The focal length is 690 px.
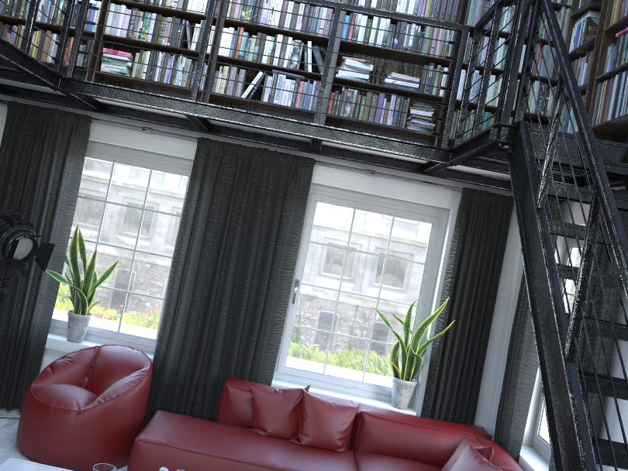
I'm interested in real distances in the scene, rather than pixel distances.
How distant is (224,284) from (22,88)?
2255 millimetres

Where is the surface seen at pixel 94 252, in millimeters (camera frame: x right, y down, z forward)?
(-1641, 125, 5093)

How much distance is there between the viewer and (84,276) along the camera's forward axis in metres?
5.27

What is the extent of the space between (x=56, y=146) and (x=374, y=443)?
3299 millimetres

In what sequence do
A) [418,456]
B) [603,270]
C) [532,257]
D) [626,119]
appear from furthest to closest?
[418,456]
[603,270]
[626,119]
[532,257]

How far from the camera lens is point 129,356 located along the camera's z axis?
501 centimetres

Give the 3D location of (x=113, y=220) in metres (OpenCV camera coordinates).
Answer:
(-1.64, -0.12, 5.55)

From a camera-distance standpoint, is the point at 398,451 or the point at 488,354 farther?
the point at 488,354

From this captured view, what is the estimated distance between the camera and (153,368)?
5350 millimetres

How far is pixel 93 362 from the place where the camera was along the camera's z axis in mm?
5098

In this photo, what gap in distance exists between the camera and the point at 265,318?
5.37 metres

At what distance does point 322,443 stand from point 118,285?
208 cm

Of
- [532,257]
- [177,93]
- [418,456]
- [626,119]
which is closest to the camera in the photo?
[532,257]

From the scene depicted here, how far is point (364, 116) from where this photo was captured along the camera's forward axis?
5174mm

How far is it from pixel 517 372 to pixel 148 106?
3.12 m

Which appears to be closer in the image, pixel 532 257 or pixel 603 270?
pixel 532 257

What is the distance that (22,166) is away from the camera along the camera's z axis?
5314 millimetres

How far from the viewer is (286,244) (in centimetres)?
531

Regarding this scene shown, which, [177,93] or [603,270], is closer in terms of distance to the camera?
[603,270]

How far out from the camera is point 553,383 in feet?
7.85

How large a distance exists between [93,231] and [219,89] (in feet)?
5.19

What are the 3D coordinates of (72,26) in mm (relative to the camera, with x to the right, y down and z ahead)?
(-1854, -1603, 5111)

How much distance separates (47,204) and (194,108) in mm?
1650
